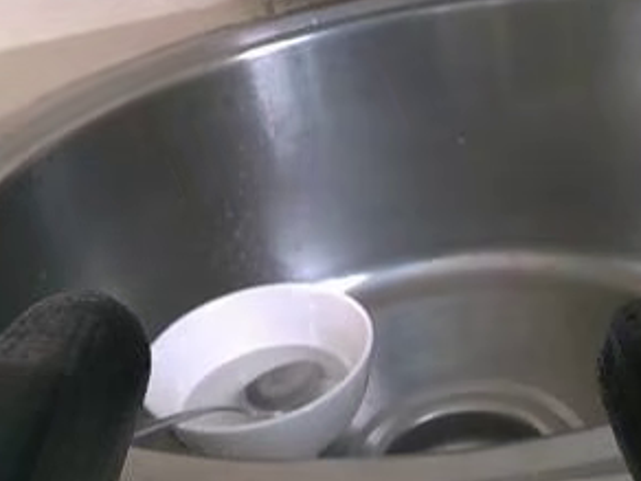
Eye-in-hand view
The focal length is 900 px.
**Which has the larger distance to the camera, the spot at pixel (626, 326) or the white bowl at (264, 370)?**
The white bowl at (264, 370)

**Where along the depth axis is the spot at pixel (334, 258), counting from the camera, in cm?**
About 53.7 centimetres

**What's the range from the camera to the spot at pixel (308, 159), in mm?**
About 521 millimetres

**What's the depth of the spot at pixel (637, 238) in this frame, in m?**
About 0.504 metres

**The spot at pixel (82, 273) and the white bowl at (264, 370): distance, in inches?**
About 4.4 inches

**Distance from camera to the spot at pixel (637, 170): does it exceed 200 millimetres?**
Yes

